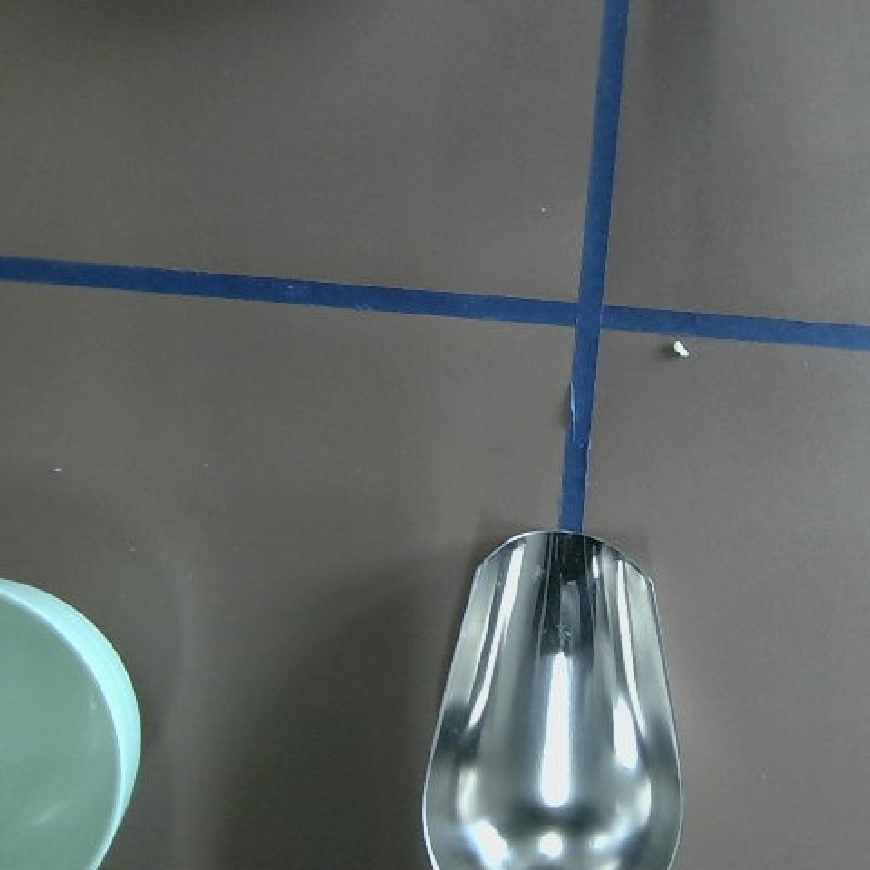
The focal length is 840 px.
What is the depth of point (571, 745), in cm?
33.3
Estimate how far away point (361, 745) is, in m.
0.36
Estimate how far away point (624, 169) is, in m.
0.35
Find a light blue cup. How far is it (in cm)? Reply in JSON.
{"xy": [35, 707], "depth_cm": 35.2}
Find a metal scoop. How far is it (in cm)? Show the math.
Location: (555, 747)
Edge pixels: (444, 700), (669, 700)
Apparent span = 669 - 444 = 225 px
True span ≈ 9.1 cm
Distance from the camera = focal length · true span / apparent span = 840 · 9.1 / 225 = 34.0 cm
